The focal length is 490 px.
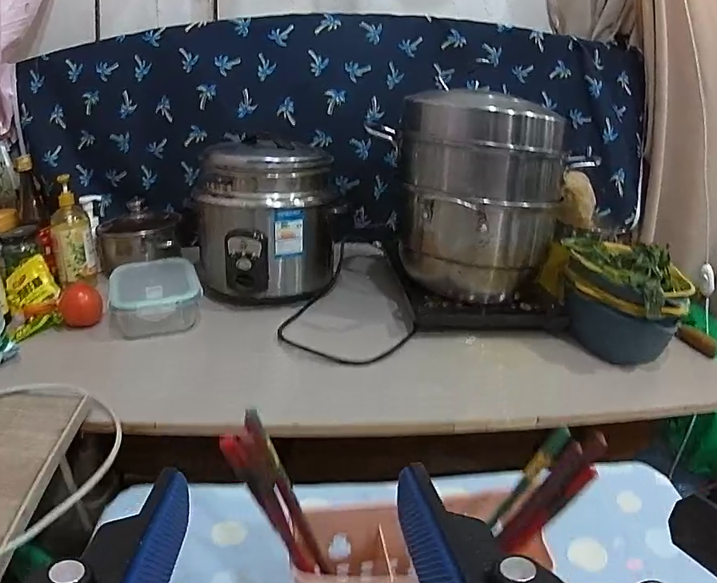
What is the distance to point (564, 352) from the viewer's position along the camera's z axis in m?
0.745

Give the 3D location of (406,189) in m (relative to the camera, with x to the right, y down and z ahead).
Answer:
(0.078, -0.163, 0.777)

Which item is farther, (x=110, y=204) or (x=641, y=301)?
(x=110, y=204)

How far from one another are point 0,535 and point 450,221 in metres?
0.689

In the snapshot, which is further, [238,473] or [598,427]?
[598,427]

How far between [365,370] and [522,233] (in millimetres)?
322

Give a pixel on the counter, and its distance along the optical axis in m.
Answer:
(369, 378), 0.649 m

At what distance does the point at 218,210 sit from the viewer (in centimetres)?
76.2

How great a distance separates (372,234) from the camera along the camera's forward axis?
3.764ft

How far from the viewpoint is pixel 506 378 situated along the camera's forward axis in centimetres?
66.9

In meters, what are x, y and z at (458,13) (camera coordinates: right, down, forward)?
(0.258, -0.666, 1.029)

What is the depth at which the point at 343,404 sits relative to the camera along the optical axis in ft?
1.935

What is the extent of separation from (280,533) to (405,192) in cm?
62.7

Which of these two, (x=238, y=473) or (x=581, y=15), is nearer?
(x=238, y=473)

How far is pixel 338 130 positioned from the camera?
3.281 ft

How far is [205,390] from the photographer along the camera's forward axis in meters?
0.598

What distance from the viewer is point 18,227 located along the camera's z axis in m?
0.782

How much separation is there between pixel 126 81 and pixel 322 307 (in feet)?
2.121
